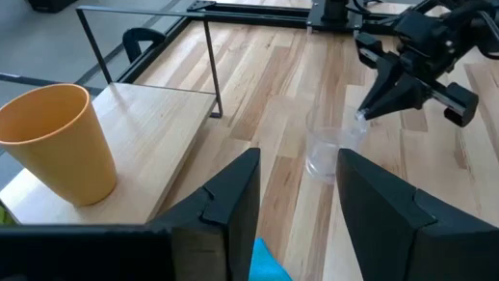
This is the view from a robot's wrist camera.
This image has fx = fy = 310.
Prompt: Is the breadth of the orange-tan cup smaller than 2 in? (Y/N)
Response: N.

